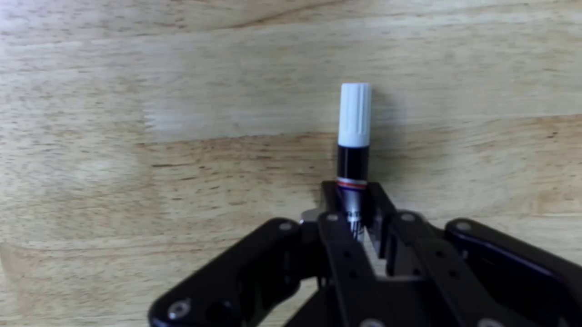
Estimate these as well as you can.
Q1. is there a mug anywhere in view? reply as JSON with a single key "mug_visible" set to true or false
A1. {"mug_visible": false}

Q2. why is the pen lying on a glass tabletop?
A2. The surface under the pen is wood, not glass.

Q3. Could you estimate how far the marker near [353, 116] is from the camera?
A3. 15.1 cm

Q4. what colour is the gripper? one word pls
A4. Black

